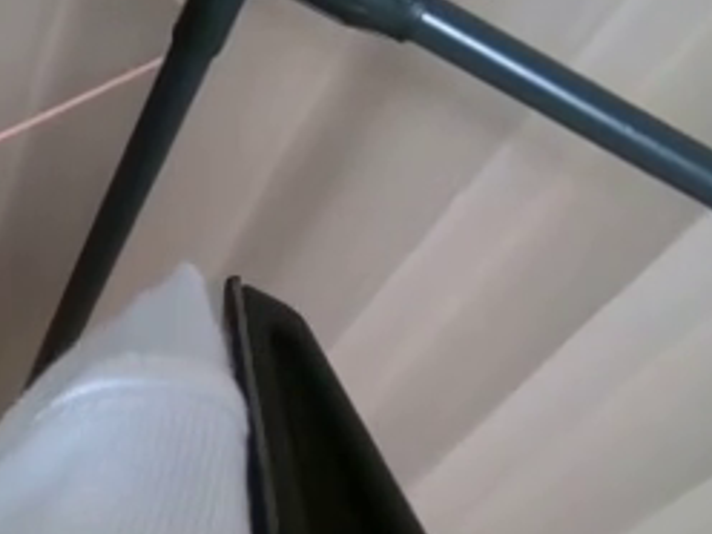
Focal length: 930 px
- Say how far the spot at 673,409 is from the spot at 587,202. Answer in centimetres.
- Approximately 21.7cm
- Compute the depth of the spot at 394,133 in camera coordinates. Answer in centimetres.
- Approximately 72.4cm
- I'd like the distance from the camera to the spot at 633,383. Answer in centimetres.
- Approximately 82.7cm
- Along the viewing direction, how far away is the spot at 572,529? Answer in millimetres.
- Approximately 955mm
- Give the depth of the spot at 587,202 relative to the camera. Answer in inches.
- Approximately 28.6in
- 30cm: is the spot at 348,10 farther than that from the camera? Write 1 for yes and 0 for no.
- 1
